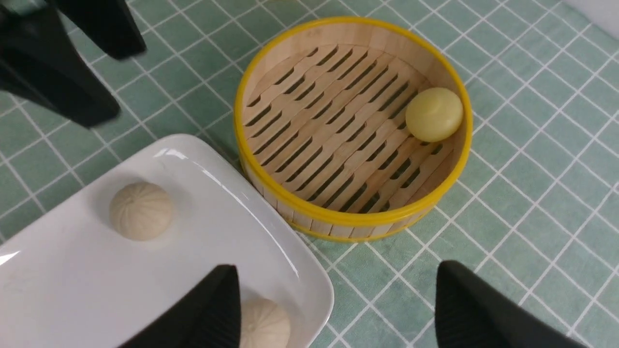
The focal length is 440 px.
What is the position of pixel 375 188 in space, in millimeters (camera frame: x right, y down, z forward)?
(55, 6, 420)

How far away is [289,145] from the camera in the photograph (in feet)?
1.421

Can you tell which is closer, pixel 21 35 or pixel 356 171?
pixel 21 35

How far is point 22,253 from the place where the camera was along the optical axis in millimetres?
386

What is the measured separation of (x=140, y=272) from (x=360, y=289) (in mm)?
200

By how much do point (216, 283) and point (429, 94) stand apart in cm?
36.8

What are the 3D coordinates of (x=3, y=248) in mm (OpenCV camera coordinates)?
(-272, 58, 379)

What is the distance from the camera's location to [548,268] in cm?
42.8

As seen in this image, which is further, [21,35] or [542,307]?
[542,307]

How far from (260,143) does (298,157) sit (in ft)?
0.130

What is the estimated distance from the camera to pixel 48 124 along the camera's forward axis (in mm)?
457

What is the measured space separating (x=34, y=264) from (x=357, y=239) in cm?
28.9

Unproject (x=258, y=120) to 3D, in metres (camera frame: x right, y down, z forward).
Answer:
(-0.062, -0.063, 0.446)

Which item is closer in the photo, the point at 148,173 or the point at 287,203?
the point at 287,203

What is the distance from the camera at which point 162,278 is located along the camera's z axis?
0.395 meters

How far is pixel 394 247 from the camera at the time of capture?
16.79 inches

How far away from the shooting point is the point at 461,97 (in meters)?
0.429

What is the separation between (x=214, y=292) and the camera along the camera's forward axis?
97 mm

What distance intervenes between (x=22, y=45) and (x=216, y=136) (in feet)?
0.899

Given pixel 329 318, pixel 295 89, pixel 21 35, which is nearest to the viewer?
pixel 21 35

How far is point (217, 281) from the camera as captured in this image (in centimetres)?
10.3

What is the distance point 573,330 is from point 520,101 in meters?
0.253

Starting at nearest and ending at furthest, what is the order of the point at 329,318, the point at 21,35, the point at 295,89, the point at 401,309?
the point at 21,35
the point at 329,318
the point at 401,309
the point at 295,89
